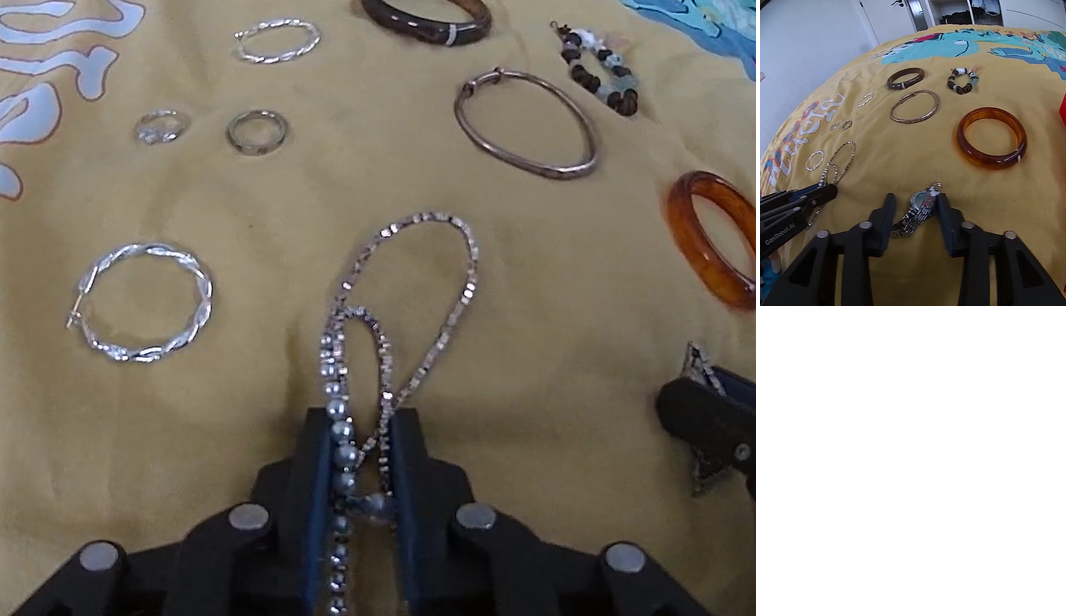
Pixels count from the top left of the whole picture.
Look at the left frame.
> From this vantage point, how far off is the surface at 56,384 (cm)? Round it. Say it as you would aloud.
Ten centimetres.
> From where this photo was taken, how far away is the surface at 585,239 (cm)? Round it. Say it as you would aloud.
Sixteen centimetres.
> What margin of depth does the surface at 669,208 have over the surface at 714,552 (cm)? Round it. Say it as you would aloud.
Eight centimetres.
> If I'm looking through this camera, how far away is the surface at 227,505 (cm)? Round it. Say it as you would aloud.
Ten centimetres.
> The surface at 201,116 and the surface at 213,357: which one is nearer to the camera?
The surface at 213,357.
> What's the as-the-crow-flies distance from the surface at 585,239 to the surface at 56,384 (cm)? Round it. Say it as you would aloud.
Seventeen centimetres.
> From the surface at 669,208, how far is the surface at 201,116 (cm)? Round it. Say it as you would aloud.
Twenty centimetres.
